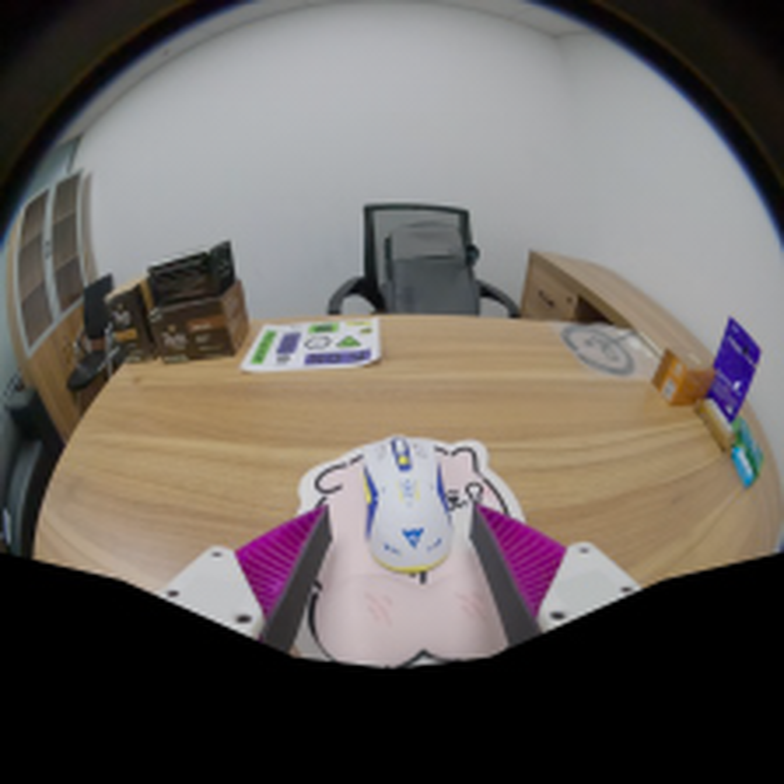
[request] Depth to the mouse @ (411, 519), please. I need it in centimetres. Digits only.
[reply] 19.7
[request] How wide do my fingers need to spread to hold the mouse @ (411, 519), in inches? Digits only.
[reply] 2.2
